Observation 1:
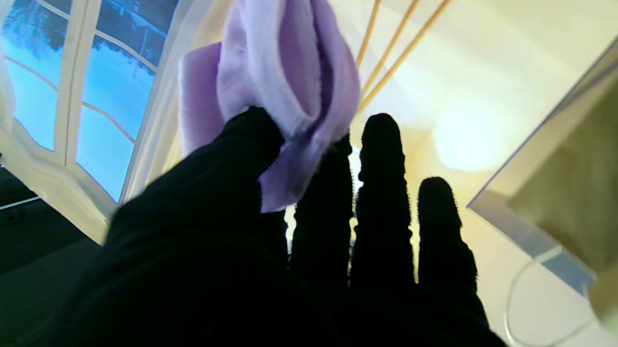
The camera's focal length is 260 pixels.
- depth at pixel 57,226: 2699 mm
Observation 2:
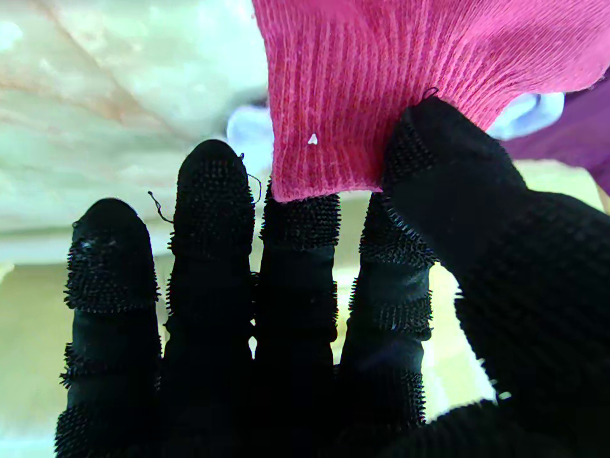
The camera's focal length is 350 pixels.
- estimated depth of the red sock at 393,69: 89 mm
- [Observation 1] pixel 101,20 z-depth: 660 mm
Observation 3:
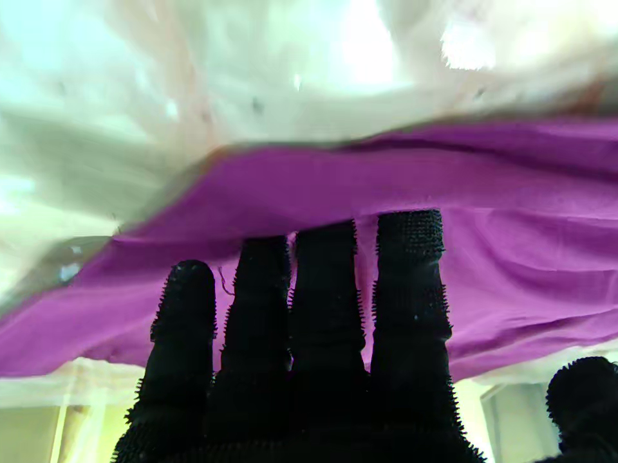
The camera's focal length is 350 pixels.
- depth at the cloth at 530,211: 114 mm
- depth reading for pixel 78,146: 104 mm
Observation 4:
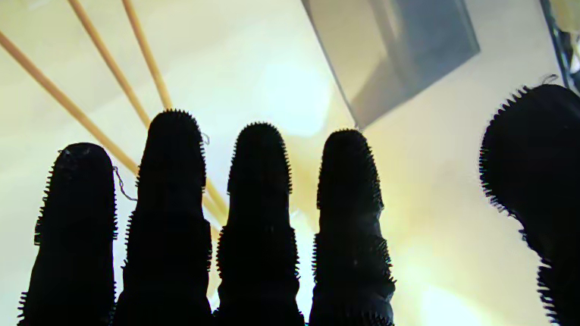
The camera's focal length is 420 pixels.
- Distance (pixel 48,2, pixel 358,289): 514 mm
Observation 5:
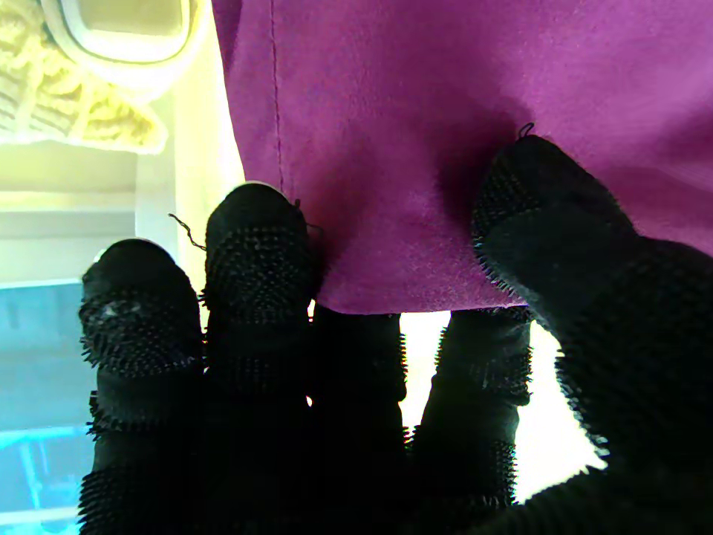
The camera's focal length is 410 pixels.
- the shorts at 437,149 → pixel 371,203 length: 20 mm
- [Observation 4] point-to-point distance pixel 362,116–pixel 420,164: 163 mm
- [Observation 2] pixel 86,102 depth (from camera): 161 mm
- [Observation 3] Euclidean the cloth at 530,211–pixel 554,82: 41 mm
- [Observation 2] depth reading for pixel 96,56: 131 mm
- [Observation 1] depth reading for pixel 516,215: 487 mm
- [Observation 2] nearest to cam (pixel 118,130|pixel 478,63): pixel 478,63
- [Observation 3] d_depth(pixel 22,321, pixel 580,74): 86 mm
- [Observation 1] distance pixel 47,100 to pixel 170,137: 442 mm
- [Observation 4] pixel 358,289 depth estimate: 92 mm
